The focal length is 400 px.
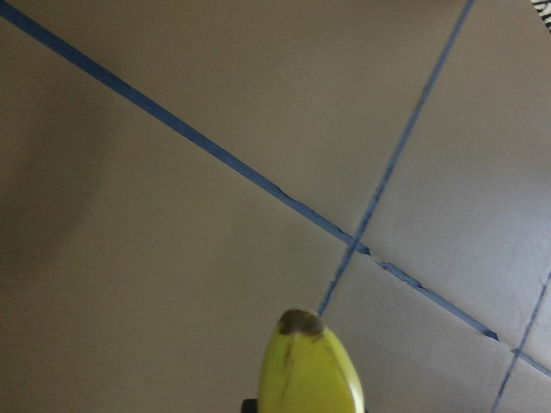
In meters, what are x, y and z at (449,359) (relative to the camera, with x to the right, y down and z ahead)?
(0.249, 0.216, 0.572)

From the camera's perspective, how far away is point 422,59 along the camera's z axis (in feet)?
1.51

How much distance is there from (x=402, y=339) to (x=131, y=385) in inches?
13.16

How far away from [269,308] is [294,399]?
11.19 inches

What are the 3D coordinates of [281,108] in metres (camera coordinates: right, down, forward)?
(0.005, -0.094, 0.378)

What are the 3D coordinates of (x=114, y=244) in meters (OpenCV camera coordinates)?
(-0.130, 0.029, 0.321)

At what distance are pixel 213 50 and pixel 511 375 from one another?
2.272 ft

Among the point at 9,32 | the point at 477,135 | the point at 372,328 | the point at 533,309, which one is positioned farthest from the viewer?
the point at 533,309

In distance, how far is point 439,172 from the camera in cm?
50.3

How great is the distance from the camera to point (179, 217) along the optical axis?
0.34 meters

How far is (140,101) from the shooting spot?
1.034 ft

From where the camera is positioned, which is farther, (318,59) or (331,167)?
(331,167)

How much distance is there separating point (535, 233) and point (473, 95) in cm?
27.6

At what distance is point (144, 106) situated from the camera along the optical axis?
1.039ft

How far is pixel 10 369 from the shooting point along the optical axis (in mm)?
297

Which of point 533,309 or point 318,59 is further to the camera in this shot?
point 533,309

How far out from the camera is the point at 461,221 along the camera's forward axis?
0.54 m

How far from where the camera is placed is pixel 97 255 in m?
0.32

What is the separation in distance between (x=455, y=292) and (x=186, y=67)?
45.8cm

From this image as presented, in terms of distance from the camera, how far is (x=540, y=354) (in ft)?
2.32

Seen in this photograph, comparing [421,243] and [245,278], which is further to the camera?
[421,243]

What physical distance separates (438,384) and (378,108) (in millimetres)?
400

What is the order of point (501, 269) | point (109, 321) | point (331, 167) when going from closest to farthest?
point (109, 321), point (331, 167), point (501, 269)
